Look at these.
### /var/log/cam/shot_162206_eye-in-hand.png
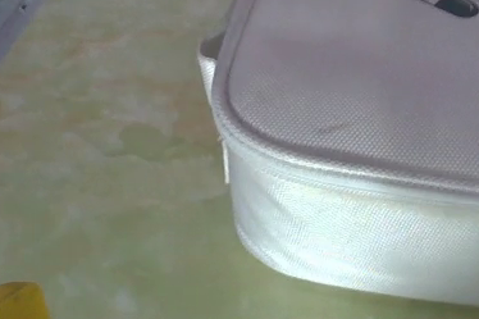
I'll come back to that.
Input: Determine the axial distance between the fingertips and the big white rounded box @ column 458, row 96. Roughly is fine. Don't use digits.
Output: twelve centimetres
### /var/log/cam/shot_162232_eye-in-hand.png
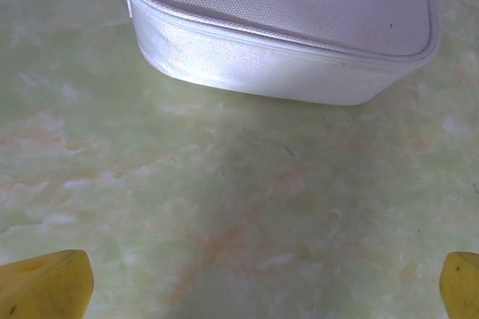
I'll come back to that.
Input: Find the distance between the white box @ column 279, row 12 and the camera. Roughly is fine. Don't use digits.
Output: twenty-two centimetres
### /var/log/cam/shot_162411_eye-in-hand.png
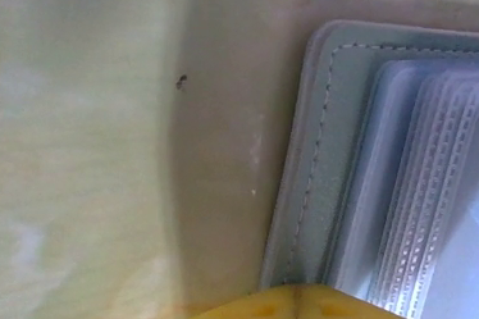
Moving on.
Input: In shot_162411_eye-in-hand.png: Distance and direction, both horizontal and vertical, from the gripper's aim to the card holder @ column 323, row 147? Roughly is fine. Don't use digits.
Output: right zero centimetres / up three centimetres
